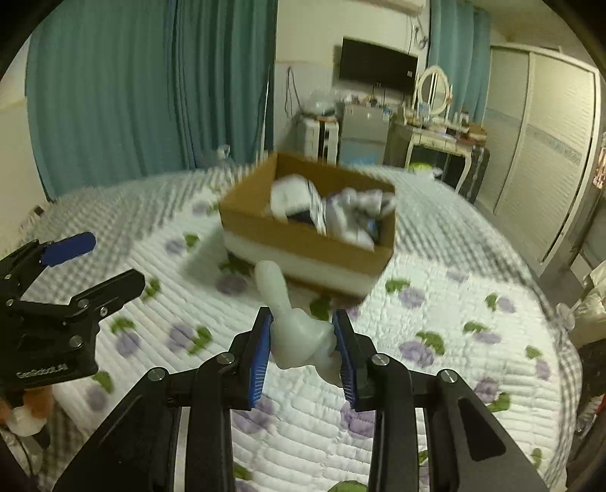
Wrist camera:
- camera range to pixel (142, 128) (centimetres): 115.7
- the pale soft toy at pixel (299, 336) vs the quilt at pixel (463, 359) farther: quilt
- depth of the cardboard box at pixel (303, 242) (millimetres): 274
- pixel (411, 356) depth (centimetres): 24.2
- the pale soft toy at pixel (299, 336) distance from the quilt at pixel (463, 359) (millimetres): 243
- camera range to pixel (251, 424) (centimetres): 18.2
